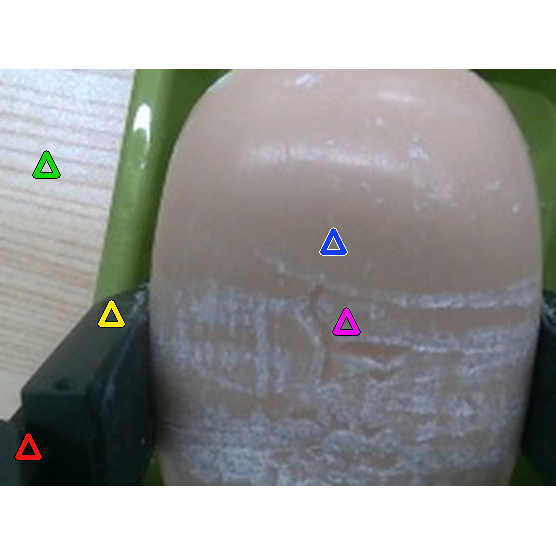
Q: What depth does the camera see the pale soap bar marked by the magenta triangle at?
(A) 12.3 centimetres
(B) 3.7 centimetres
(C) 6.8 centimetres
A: (C)
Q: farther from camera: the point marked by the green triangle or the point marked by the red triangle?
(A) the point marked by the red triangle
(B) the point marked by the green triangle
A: (B)
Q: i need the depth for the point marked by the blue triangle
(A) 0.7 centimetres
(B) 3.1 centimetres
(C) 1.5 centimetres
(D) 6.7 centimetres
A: (D)
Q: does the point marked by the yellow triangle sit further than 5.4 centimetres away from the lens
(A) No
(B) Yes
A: (B)
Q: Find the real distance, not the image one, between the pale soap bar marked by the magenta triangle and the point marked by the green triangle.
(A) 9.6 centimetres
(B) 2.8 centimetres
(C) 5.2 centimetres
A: (A)
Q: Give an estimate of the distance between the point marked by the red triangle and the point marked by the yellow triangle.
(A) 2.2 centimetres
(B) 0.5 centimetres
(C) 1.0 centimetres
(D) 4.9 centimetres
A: (A)
